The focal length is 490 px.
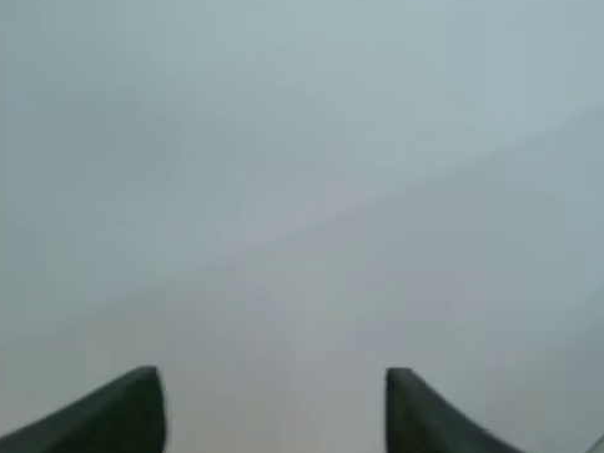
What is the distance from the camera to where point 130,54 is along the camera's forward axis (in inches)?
10.59

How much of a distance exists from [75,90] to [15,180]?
3.05 inches

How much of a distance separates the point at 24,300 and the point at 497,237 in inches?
13.93

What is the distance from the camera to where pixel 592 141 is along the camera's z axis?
0.299 m

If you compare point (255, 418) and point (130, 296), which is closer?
point (130, 296)

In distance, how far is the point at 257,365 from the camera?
0.418 meters

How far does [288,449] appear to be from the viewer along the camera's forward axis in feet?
1.636

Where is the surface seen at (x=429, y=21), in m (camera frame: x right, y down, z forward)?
(0.069, -0.109, 0.260)

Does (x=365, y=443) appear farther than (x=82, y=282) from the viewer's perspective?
Yes

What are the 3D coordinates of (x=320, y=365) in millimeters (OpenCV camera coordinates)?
(16, 122, 419)

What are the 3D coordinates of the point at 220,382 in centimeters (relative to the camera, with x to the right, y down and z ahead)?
(-7.3, 14.1, 43.1)

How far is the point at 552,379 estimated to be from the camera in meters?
0.437

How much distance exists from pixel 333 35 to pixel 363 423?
0.369 meters

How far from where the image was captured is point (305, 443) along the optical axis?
49.1cm

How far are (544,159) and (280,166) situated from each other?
0.559 ft

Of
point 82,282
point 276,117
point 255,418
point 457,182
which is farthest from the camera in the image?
point 255,418

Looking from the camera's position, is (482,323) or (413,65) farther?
(482,323)

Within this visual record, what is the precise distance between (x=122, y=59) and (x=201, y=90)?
0.043 metres

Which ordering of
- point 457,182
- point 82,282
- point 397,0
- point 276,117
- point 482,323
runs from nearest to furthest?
1. point 397,0
2. point 276,117
3. point 457,182
4. point 82,282
5. point 482,323

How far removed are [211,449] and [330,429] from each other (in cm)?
12.7

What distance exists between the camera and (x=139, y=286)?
1.197ft

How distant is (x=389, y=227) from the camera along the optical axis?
336 mm

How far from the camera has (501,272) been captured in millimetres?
360
